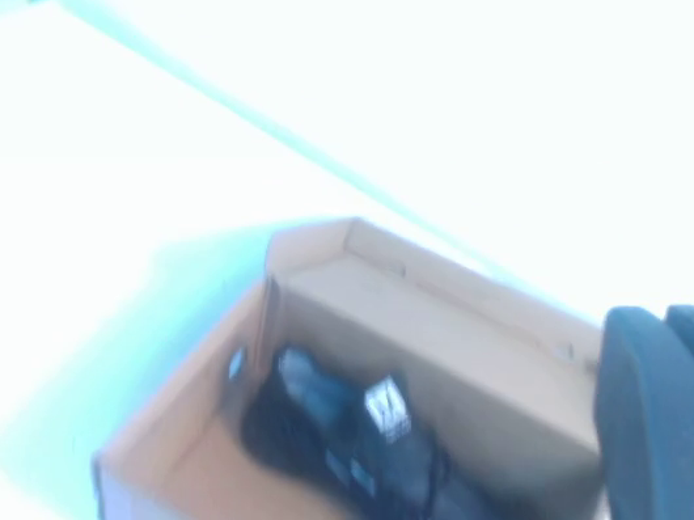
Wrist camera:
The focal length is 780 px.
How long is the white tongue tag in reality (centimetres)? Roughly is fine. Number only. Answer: 4
